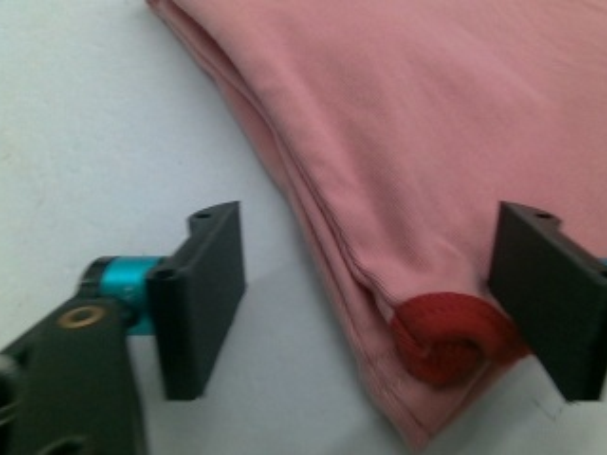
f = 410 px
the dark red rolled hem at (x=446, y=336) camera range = 0.078 meters.
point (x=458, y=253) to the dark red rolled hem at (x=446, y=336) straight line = 0.024 meters.
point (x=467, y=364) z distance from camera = 0.080 meters.
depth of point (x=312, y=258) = 0.102 meters.
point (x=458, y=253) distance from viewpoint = 0.095 meters.
